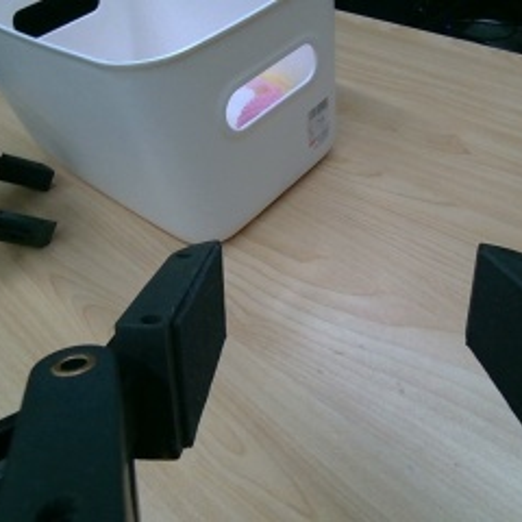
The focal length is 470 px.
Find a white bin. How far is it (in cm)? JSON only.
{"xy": [140, 90], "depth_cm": 23.7}
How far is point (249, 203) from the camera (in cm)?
33.3
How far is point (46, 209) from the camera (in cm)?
39.1
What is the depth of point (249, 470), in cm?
24.3
